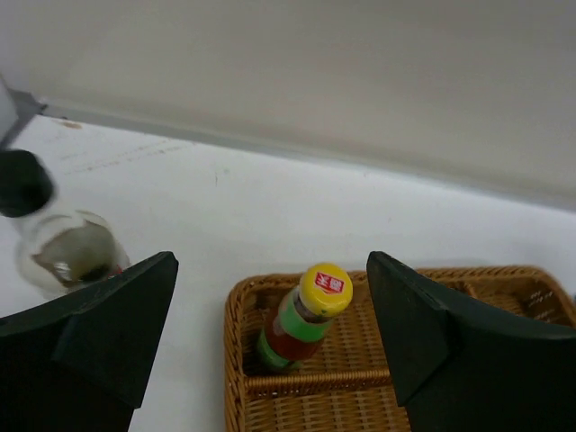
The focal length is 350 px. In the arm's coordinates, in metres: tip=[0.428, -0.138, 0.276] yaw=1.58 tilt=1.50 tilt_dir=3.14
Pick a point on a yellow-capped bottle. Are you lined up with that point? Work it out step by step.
Yellow-capped bottle: at (297, 326)
Spot straight below the gripper: (239, 369)
Error right in the picture ≈ 0.035 m
Error up in the picture ≈ 0.010 m
Picture right, in the arm's axes = (cos(yaw), sin(yaw)) = (cos(1.58), sin(1.58)) = (-0.009, 1.000)
Picture up, in the arm's axes = (-sin(yaw), cos(yaw)) = (-1.000, -0.009)
Move = error right × picture right + error up × picture up = 0.035 × (-0.009, 1.000) + 0.010 × (-1.000, -0.009) = (-0.010, 0.035) m
Target = tip + move = (0.428, -0.138) + (-0.010, 0.035) = (0.418, -0.103) m
Distance to move = √((-0.010)² + 0.035²) = 0.036 m
Lined up (within 0.02 m)? 0.036 ≥ 0.02, so no
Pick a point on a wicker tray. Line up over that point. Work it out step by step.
Wicker tray: at (340, 391)
Spot straight below the gripper: (239, 369)
Error right in the picture ≈ 0.109 m
Error up in the picture ≈ -0.009 m
Picture right, in the arm's axes = (cos(yaw), sin(yaw)) = (cos(1.58), sin(1.58)) = (-0.009, 1.000)
Picture up, in the arm's axes = (-sin(yaw), cos(yaw)) = (-1.000, -0.009)
Move = error right × picture right + error up × picture up = 0.109 × (-0.009, 1.000) + (-0.009) × (-1.000, -0.009) = (0.008, 0.109) m
Target = tip + move = (0.428, -0.138) + (0.008, 0.109) = (0.436, -0.029) m
Distance to move = √(0.008² + 0.109²) = 0.109 m
Already lined up (within 0.02 m)? 0.109 ≥ 0.02, so no
